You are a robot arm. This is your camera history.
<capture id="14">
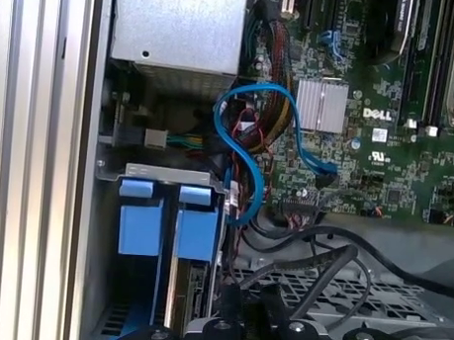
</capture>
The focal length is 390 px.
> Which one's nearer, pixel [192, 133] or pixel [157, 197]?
pixel [157, 197]
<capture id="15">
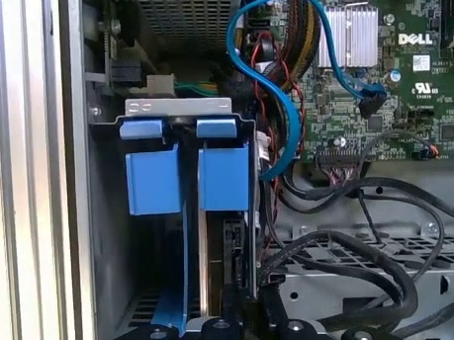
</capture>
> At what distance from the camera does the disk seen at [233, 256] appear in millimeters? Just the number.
171
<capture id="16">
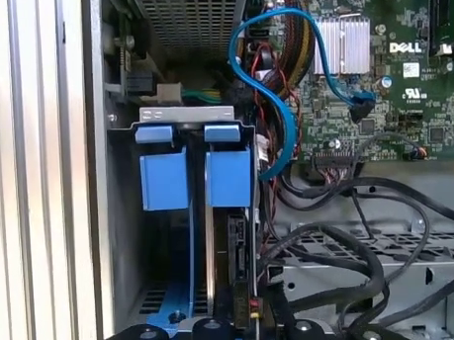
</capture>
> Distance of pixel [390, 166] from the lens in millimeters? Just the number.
336
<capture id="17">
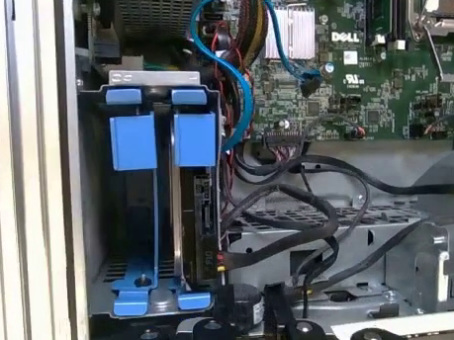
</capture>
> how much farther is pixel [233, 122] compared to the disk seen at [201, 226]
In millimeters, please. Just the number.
69
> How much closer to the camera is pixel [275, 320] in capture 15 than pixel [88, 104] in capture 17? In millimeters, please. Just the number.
79
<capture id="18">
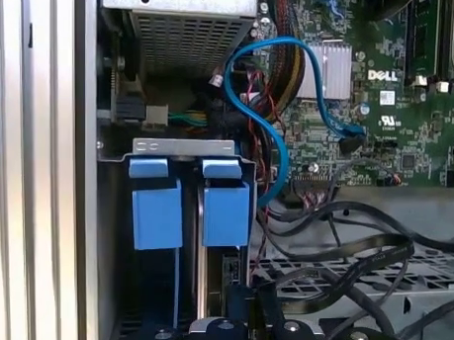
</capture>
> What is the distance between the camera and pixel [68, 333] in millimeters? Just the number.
313
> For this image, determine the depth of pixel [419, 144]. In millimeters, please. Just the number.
338
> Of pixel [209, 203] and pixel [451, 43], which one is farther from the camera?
pixel [451, 43]
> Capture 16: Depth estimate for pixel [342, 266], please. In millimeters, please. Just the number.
240
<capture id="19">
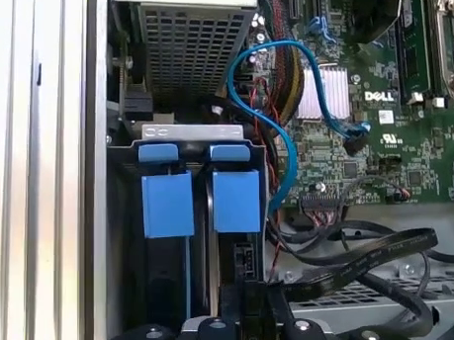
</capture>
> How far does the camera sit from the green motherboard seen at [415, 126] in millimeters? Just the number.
340
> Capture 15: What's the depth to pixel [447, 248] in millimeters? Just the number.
274
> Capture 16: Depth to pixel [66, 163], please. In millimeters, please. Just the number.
332
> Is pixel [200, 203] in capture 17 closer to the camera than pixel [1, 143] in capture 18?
Yep.
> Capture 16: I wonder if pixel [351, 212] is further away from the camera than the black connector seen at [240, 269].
Yep.
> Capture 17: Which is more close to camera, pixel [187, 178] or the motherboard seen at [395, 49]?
pixel [187, 178]
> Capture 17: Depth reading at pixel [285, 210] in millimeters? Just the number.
350
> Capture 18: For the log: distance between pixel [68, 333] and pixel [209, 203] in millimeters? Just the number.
223
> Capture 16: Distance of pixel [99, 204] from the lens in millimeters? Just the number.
170
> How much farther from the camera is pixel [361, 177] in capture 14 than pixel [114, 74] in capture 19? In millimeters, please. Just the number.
169
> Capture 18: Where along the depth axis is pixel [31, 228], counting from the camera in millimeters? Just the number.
305
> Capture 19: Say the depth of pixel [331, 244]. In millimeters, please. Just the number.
320
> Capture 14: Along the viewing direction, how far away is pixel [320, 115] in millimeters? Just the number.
339
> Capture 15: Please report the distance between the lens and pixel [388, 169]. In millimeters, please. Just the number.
315
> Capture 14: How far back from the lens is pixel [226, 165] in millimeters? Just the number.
294
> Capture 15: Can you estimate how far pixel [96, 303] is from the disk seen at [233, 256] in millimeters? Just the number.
60
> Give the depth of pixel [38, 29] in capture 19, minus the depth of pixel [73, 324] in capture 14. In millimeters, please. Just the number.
126
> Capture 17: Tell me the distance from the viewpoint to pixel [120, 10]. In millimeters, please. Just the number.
244
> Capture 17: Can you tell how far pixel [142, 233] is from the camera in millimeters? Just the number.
331
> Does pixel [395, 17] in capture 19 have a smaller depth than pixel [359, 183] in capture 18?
Yep.
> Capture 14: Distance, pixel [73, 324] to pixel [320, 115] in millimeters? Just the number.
249
